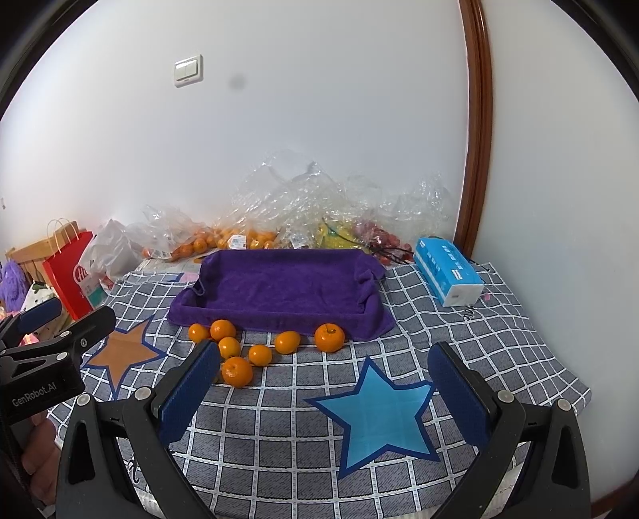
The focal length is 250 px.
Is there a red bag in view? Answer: Yes, there is a red bag on the left.
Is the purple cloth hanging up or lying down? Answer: Lying down
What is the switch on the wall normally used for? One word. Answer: Lighting
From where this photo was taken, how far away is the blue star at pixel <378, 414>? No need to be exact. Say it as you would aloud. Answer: Ten inches.
